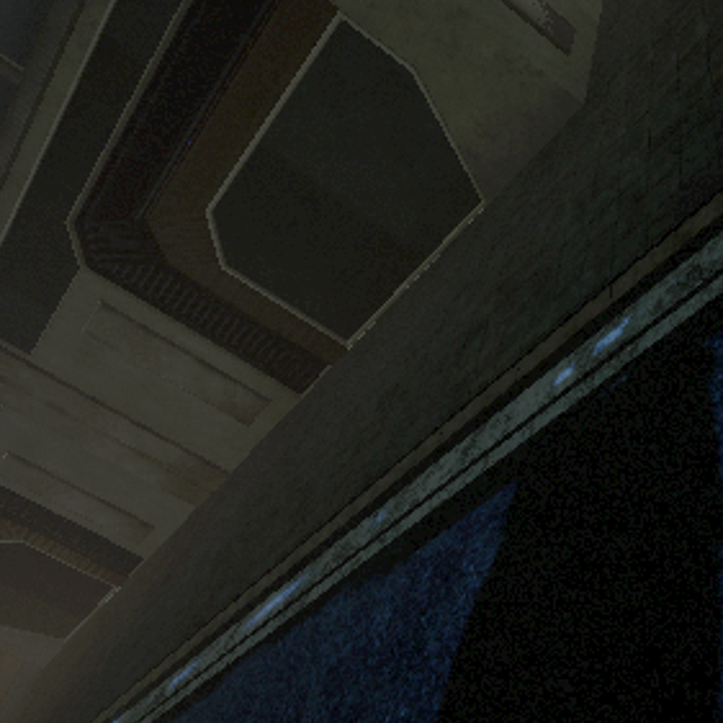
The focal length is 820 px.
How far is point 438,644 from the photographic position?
6007 mm

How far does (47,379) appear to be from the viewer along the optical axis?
17635mm

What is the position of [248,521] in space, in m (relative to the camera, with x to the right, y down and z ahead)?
(-1.61, 2.39, 13.93)

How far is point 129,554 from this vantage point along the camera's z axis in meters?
21.9

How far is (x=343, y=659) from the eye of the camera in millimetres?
7414

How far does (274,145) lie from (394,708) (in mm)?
8559

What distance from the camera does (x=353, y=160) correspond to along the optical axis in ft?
39.9

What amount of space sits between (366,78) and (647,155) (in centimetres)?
504

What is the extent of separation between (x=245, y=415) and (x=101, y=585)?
8825mm

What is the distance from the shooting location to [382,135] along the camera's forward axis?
11.7 metres

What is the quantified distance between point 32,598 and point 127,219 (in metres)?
14.1

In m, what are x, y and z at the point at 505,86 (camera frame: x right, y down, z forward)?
(1.91, -3.69, 10.52)

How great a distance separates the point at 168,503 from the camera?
64.9ft

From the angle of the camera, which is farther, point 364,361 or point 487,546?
point 364,361

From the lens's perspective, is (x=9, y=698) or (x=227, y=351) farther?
(x=9, y=698)

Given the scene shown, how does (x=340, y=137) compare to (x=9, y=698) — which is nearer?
(x=340, y=137)

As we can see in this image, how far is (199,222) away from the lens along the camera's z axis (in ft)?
45.4

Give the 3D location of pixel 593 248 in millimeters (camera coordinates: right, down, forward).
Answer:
(2131, -1043, 7272)

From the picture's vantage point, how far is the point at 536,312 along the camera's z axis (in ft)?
25.2

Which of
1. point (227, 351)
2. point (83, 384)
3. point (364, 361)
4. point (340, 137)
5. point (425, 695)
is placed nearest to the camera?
point (425, 695)

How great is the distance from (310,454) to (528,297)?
5588 mm

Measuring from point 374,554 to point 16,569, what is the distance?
18083 mm

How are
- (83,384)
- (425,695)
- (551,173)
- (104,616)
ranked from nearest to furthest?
(425,695)
(551,173)
(83,384)
(104,616)
